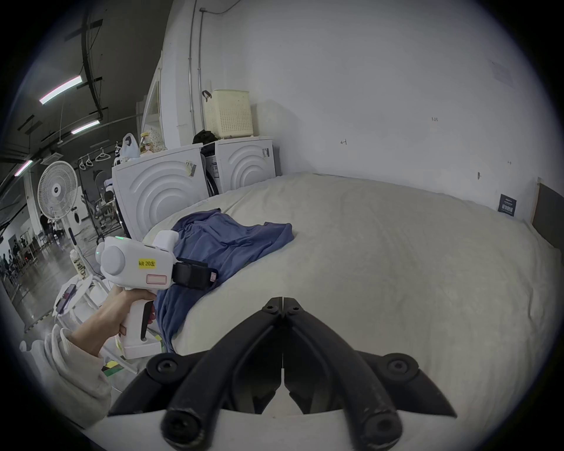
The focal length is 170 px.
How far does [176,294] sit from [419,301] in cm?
45.2

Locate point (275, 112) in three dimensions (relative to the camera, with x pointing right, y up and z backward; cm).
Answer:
(-5.5, 105.1, -132.0)

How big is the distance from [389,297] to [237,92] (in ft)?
5.62

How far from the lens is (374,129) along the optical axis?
0.87 meters

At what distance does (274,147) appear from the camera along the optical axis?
1500mm

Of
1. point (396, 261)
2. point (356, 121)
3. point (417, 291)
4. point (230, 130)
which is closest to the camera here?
point (417, 291)

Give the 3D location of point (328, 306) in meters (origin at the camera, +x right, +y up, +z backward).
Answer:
(0.073, -0.126, -0.235)

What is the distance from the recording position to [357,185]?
851mm

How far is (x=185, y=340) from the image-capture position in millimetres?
194

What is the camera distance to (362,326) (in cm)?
19.1

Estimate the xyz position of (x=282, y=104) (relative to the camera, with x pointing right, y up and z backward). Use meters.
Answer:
(0.005, 1.089, -1.241)

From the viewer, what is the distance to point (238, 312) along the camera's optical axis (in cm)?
24.0

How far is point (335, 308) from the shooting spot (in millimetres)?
229

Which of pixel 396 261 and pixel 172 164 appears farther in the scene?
pixel 172 164

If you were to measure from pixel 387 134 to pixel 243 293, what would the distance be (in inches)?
46.17

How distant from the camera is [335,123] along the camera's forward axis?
3.406 feet

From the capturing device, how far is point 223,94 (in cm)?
107.2

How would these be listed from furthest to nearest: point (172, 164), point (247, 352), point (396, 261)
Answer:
point (172, 164)
point (396, 261)
point (247, 352)

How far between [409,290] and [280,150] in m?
1.51

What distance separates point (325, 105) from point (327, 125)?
0.17 metres

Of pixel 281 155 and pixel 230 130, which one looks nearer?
pixel 230 130

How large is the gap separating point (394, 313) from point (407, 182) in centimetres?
101.4

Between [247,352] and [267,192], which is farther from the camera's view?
[267,192]
